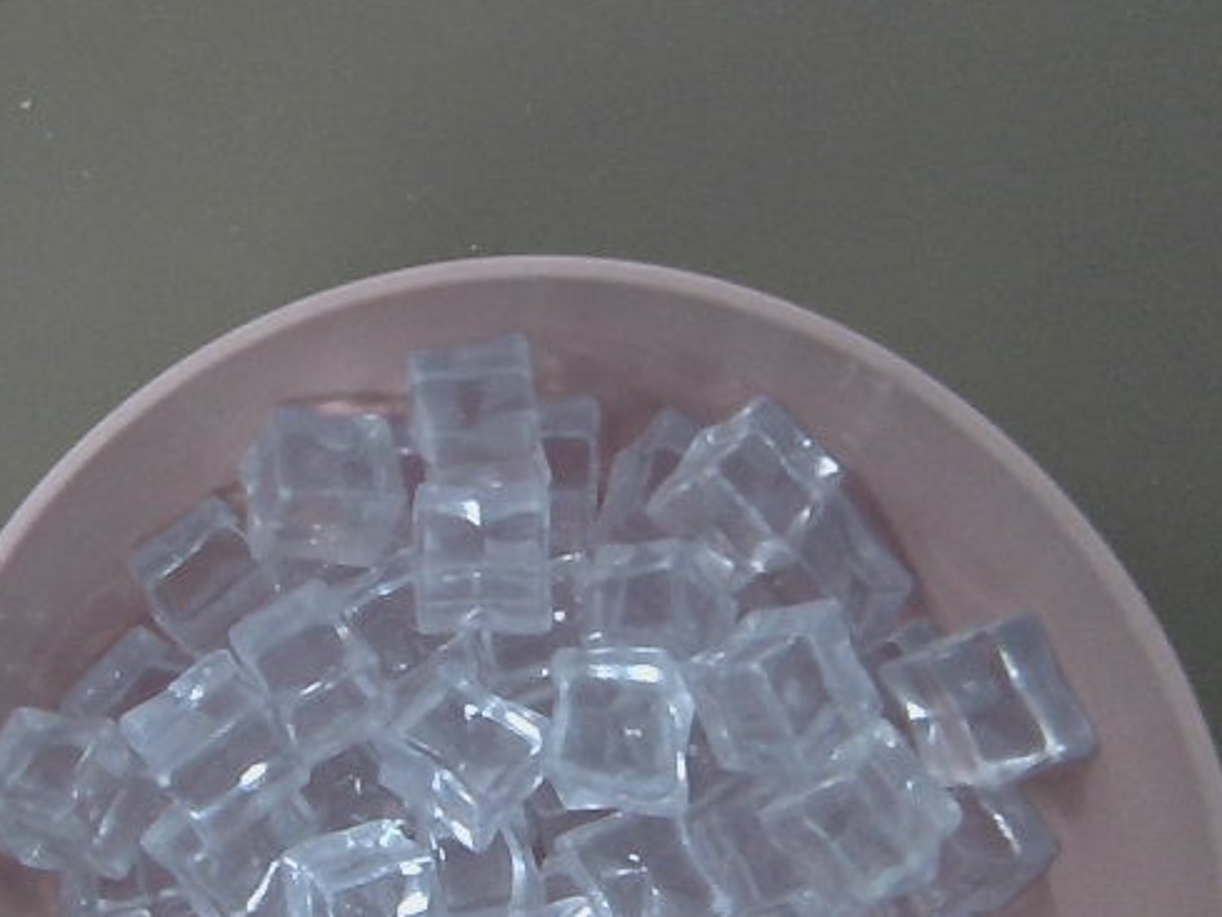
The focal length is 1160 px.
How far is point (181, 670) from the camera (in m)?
0.221
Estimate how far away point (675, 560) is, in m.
0.210
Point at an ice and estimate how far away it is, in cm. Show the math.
Location: (985, 703)
Endpoints: (915, 741), (1063, 675)
Size in the image = sqrt((1063 - 915)^2 + (741 - 675)^2) = 162 px
Actual size ≈ 2.6 cm
Depth = focal length * actual size / size in the image = 1160 * 2.6 / 162 = 18.6 cm
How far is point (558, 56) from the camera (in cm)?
28.2
